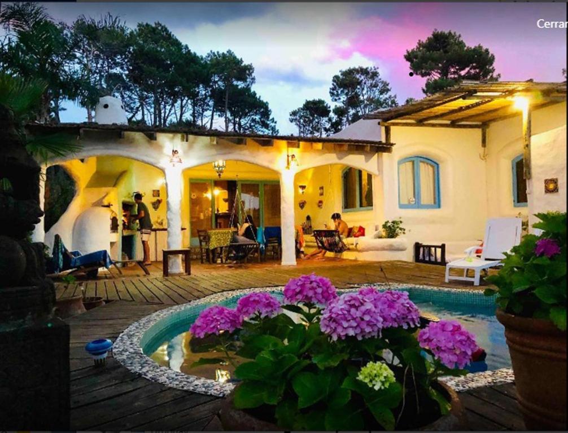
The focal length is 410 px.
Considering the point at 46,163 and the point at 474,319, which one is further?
the point at 46,163

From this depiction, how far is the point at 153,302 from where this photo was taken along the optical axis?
5.32m

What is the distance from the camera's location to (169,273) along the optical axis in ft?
27.6

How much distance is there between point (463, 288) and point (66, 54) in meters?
12.6

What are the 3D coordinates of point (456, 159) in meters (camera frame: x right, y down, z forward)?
(4.58, -1.51, 10.92)

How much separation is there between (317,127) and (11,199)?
29112mm

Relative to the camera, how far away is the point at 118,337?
3594 mm

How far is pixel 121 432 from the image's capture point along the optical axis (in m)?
1.83

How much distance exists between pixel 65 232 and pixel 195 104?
52.2 feet

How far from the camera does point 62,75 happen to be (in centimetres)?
1169

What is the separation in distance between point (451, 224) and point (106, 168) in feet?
31.0

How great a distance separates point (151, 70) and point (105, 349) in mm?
20719

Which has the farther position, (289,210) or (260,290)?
(289,210)

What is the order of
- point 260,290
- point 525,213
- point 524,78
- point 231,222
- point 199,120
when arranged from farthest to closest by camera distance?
1. point 199,120
2. point 231,222
3. point 525,213
4. point 260,290
5. point 524,78

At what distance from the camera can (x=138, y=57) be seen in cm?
2086

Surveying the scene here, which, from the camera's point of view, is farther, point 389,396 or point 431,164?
point 431,164

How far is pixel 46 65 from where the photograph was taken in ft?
35.4

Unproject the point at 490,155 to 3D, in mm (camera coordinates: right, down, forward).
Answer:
(5518, -1619, 10977)

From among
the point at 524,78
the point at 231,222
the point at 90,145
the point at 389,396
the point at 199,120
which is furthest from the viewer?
the point at 199,120

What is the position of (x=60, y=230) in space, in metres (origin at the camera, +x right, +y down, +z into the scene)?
(-5.19, 0.32, 9.56)

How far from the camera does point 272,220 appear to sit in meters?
14.6

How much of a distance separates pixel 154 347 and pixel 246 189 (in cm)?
1038

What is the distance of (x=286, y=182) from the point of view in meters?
9.83
